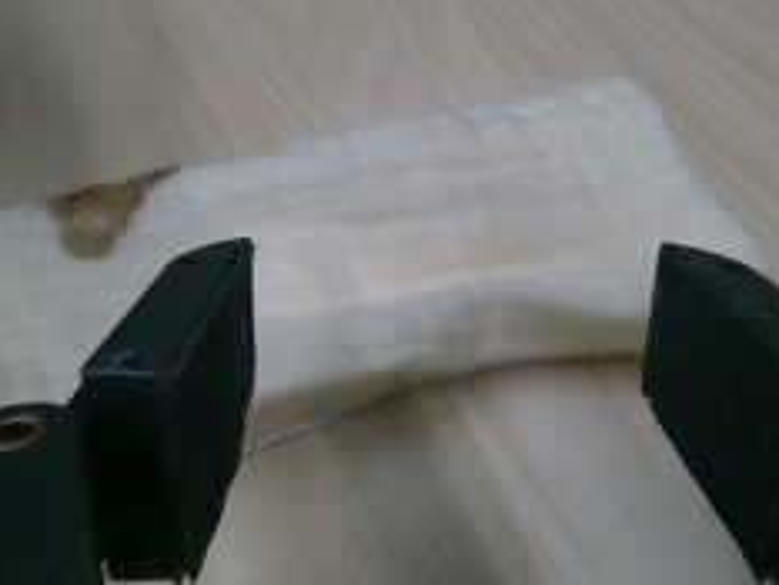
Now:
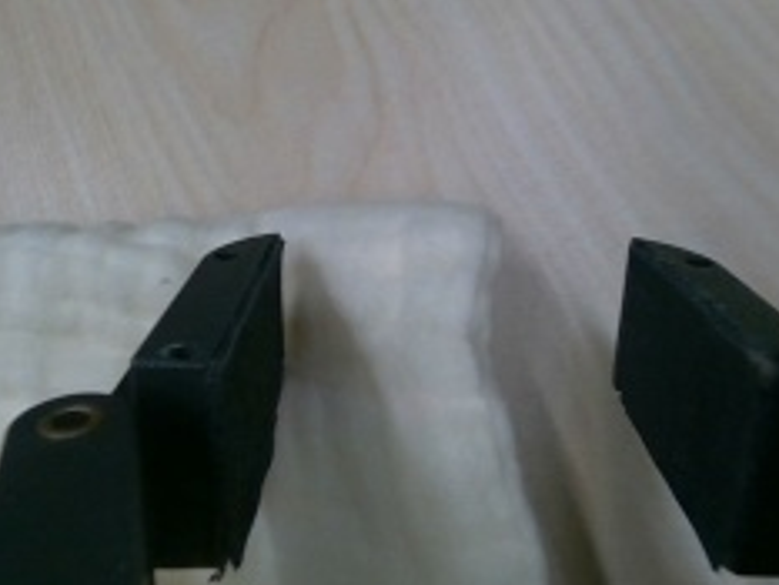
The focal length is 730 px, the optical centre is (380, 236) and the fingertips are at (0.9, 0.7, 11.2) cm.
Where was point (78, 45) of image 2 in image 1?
[193, 10]
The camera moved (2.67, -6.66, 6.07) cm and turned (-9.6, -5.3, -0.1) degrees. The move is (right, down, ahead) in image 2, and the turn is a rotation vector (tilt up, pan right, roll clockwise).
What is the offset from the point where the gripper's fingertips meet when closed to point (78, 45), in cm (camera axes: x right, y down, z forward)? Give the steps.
Same point in image 1: (193, 10)
Lens distortion: small
With the camera's turn undone = (193, 10) rotated by (9.6, 5.3, 0.1) degrees = (254, -127)
Disparity in x = 254 - 78 = 176 px
Pixels from centre = 254 - 380 = -126 px
Depth = (focal length · move right - pixels from centre · move ahead) / disparity = (730 · 2.67 - (-126) · 6.07) / 176 = (1949.1 - (-764.82)) / 176 = 2713.92 / 176 = 15.4 cm
Right of the camera = (x - centre x) · depth / focal length = (78 - 380) · 15.4 / 730 = -6.4 cm
Down from the camera = (y - centre y) · depth / focal length = (45 - 236) · 15.4 / 730 = -4.0 cm
Offset = (right, down, depth) - fingertips = (-6.4, -4.0, 15.4) - (0.9, 0.7, 11.2) = (-7.3, -4.7, 4.2) cm
Between the fingers? no
